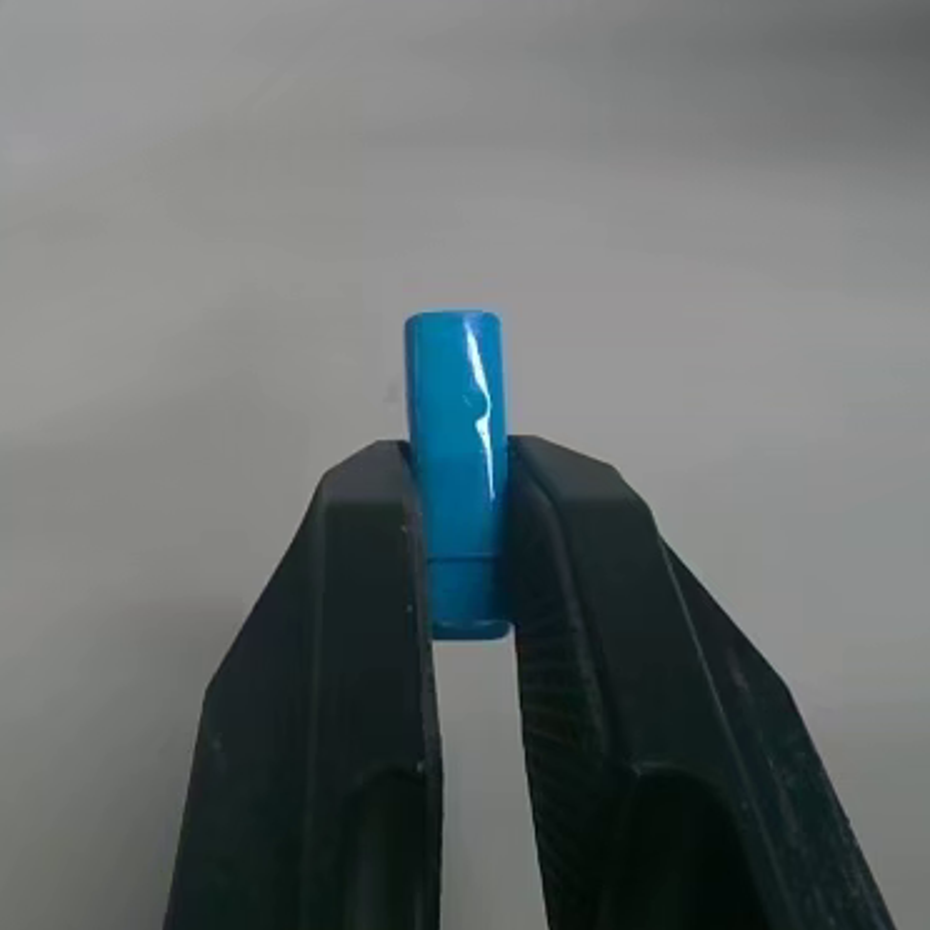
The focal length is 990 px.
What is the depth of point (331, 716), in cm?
6.2
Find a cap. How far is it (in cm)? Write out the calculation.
Location: (453, 448)
Endpoints: (452, 310), (467, 637)
Size in pixels = sqrt((467 - 452)^2 + (637 - 310)^2) = 327 px
Physical size ≈ 3.1 cm
Depth = focal length * physical size / size in pixels = 990 * 3.1 / 327 = 9.4 cm
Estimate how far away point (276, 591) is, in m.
0.074
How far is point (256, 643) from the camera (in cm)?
6.9
